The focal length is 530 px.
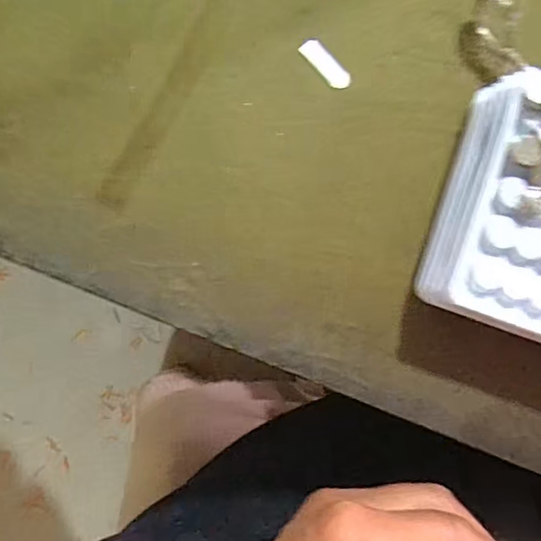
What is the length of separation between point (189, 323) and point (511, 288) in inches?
4.81

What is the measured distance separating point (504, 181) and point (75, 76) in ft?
0.555

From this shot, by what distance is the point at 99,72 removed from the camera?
0.210 meters

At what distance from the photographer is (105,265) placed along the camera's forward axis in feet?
0.673

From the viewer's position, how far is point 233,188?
0.214 meters

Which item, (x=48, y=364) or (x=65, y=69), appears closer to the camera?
(x=65, y=69)

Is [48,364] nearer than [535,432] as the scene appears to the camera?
No

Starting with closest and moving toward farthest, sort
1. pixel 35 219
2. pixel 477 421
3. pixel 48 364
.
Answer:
pixel 35 219 → pixel 477 421 → pixel 48 364

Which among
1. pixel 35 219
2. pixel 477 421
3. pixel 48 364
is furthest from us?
pixel 48 364

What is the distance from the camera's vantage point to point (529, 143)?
195 millimetres

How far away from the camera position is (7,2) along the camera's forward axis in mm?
205

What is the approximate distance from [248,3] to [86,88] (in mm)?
74

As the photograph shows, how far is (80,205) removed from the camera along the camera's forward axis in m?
0.206

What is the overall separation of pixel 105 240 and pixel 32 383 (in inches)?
30.06

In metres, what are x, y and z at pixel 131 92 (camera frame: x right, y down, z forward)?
(-0.055, -0.070, 0.210)

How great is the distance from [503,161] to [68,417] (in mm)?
843

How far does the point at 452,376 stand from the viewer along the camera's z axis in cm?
22.2

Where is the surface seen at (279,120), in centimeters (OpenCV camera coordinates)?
(0.4, -6.1, 21.7)

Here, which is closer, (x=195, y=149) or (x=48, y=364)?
(x=195, y=149)

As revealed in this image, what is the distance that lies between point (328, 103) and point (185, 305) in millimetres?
102

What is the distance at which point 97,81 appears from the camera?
210 mm

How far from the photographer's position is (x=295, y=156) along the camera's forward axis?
21.7 cm

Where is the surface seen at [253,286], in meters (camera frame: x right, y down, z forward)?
(-0.007, 0.007, 0.214)
